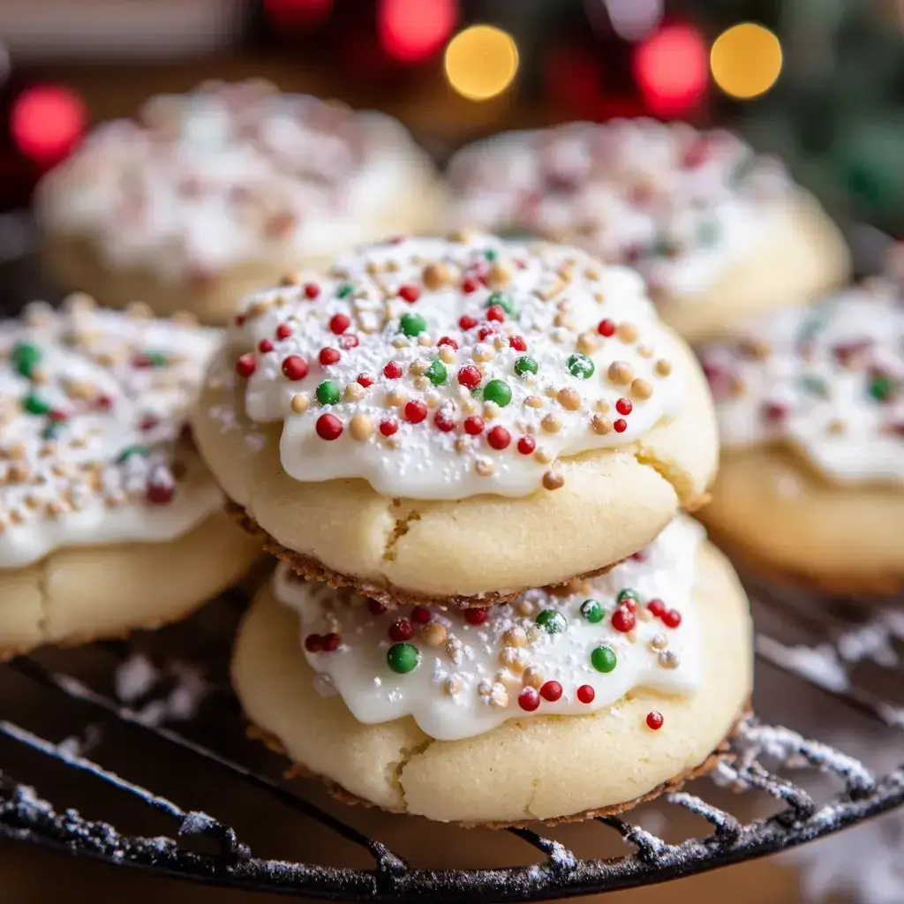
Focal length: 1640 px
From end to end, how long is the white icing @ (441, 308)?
Around 5.3cm, longest side.
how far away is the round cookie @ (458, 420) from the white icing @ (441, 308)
Around 2.2cm, point to point.
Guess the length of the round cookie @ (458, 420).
Estimated 6.3cm.
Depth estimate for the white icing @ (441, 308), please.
Somewhere near 21.1cm.
